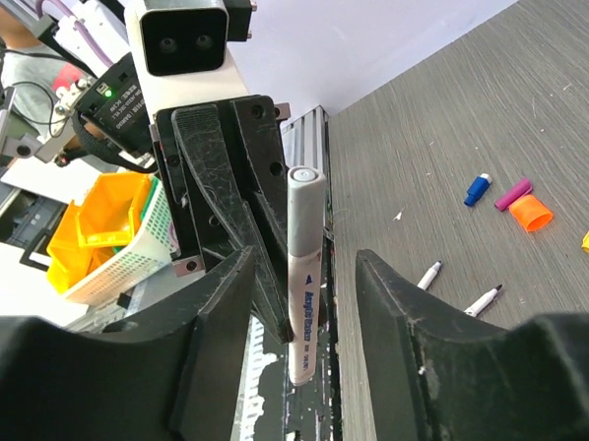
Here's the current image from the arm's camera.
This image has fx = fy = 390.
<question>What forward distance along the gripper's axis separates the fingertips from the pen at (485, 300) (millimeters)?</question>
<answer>About 81 millimeters along the axis.</answer>
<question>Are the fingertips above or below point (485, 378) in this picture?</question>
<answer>The fingertips appear above point (485, 378) in the picture.</answer>
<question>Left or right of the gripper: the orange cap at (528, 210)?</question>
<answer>Easy: right.</answer>
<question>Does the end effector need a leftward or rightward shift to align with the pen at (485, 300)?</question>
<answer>I'm going with right.</answer>
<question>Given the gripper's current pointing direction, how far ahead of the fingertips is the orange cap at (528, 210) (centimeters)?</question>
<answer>Still 15.5 centimeters.</answer>
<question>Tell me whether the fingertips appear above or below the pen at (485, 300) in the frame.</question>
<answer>In the frame, the fingertips are above the pen at (485, 300).</answer>
